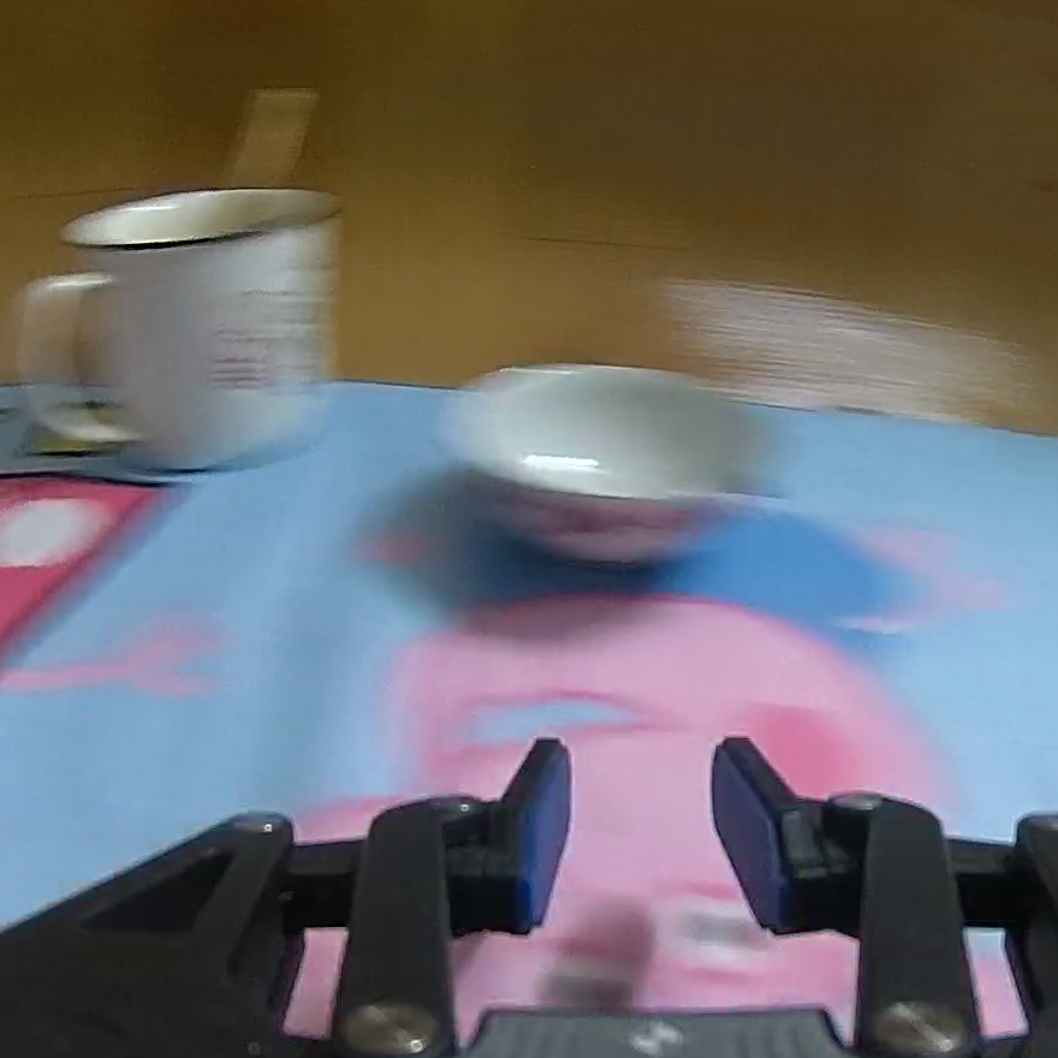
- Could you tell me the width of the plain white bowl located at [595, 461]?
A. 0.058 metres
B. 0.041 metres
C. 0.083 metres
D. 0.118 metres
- C. 0.083 metres
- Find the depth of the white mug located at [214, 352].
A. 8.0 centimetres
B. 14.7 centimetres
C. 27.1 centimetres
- C. 27.1 centimetres
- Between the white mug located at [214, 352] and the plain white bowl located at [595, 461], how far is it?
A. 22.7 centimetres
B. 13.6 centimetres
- B. 13.6 centimetres
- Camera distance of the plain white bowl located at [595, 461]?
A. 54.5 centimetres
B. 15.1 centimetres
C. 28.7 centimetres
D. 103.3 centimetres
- C. 28.7 centimetres
